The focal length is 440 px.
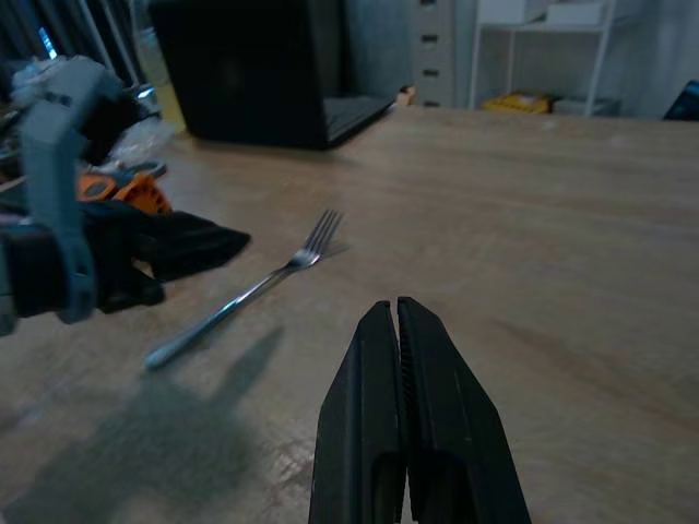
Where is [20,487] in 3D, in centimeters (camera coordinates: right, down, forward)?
(-17.1, 12.0, 22.9)

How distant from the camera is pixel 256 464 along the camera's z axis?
22.3 centimetres

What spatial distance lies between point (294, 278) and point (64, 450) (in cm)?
18.0

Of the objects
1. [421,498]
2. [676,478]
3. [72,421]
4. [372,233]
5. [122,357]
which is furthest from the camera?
[372,233]

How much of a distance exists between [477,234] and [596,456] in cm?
19.9

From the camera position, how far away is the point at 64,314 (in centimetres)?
22.6

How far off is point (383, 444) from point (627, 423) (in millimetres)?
205

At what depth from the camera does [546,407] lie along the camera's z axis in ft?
0.74

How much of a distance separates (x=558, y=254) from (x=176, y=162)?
0.51m

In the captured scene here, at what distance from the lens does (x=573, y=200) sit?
394 mm

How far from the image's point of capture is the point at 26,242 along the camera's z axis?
20.6 cm

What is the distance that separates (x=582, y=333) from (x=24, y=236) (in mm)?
303

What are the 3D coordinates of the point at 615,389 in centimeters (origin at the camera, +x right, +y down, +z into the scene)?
(13.8, 7.0, 23.1)

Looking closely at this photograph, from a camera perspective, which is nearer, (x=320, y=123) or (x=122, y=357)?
(x=122, y=357)

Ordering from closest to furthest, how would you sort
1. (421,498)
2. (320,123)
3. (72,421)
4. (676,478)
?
(421,498)
(676,478)
(72,421)
(320,123)

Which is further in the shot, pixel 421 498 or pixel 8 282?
pixel 8 282

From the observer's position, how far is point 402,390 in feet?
0.24

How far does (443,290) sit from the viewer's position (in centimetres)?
31.5

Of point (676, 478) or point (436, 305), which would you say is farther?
point (436, 305)

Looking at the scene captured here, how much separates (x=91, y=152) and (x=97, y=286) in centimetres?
7.0

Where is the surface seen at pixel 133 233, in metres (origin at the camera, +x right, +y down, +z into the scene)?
(-0.118, -0.012, 0.240)

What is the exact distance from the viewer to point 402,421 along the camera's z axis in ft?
0.23

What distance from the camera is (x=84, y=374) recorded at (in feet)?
0.95
